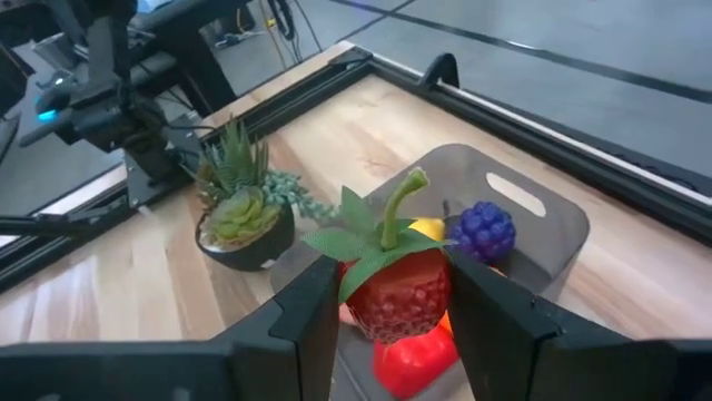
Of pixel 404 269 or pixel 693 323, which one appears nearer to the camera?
pixel 404 269

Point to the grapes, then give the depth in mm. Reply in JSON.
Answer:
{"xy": [481, 230], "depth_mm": 284}

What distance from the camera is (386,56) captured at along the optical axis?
258.5 cm

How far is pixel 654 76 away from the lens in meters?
1.67

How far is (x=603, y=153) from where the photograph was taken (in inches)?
13.48

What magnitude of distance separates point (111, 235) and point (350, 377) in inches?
16.84

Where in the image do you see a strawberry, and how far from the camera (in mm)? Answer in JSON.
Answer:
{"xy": [395, 291], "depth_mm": 85}

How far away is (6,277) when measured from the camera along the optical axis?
49.4 cm

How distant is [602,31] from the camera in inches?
79.85

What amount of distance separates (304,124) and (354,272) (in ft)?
1.67

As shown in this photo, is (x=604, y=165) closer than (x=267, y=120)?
Yes

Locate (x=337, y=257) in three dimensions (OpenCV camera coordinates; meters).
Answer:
(-0.005, 0.014, 0.095)

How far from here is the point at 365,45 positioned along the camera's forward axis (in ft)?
9.22

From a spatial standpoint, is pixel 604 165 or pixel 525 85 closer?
pixel 604 165

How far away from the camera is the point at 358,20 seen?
3.21m

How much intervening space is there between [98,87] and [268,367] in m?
0.53

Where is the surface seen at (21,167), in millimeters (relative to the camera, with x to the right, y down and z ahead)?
(-2857, -299, 3038)

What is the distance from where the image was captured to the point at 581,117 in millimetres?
1628

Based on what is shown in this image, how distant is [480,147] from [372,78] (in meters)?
0.26
